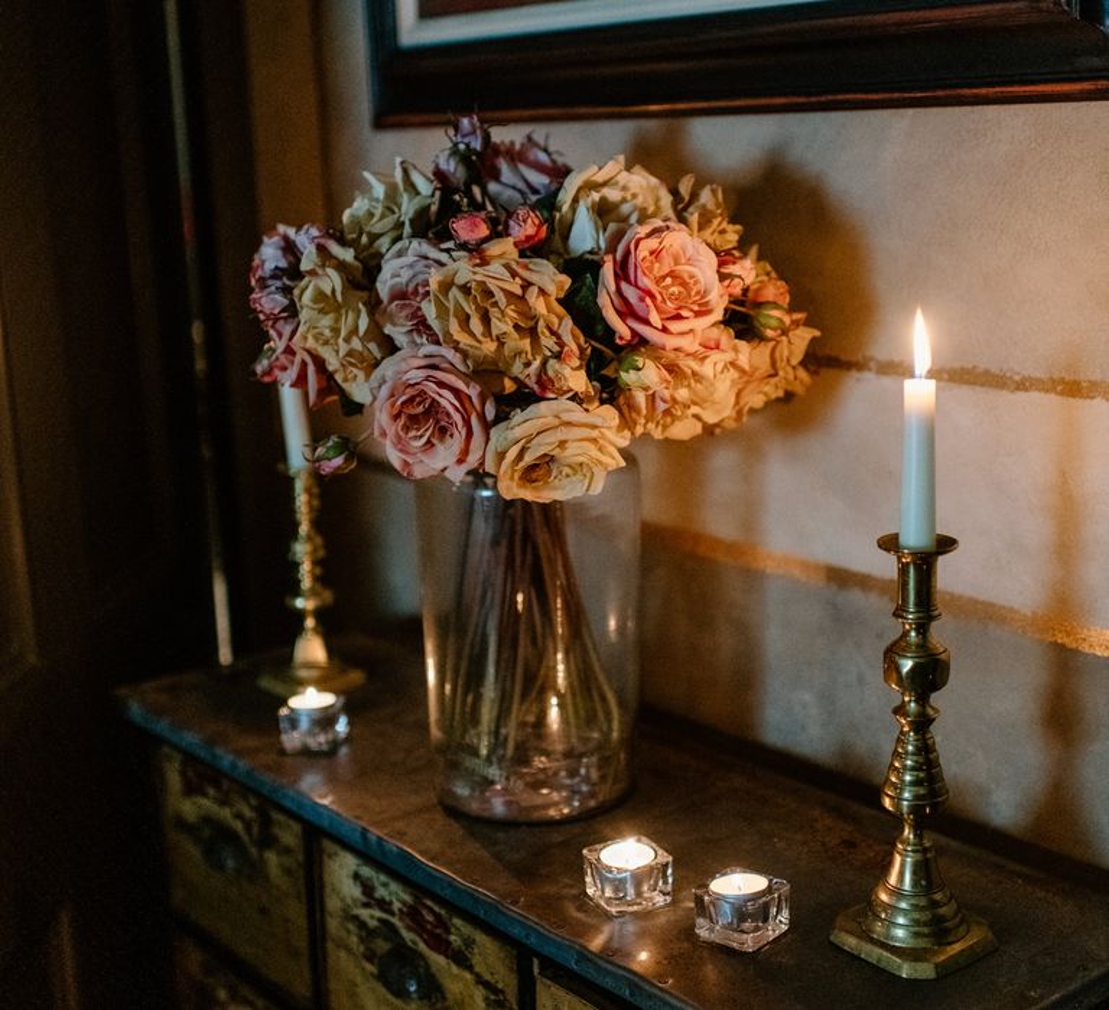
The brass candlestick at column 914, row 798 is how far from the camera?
In camera coordinates, the brass candlestick at column 914, row 798 has a depth of 139.3 centimeters.
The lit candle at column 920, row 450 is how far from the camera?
In camera coordinates, the lit candle at column 920, row 450 has a depth of 134.4 centimeters.
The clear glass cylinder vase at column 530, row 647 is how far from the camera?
In camera coordinates, the clear glass cylinder vase at column 530, row 647 has a depth of 160.7 centimeters.
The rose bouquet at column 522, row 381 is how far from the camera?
In camera coordinates, the rose bouquet at column 522, row 381 has a depth of 147.2 centimeters.
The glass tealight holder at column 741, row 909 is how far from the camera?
In camera coordinates, the glass tealight holder at column 741, row 909 has a depth of 141.1 centimeters.
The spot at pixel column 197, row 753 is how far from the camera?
In camera coordinates, the spot at pixel column 197, row 753 has a depth of 181.7 centimeters.
